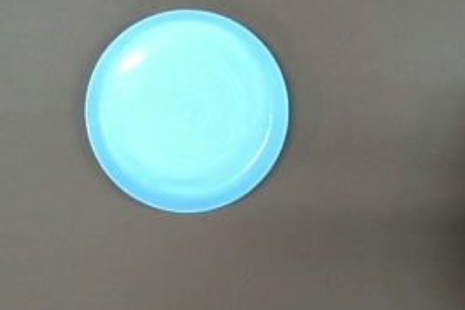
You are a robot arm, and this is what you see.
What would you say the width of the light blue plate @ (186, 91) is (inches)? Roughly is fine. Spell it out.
seven inches
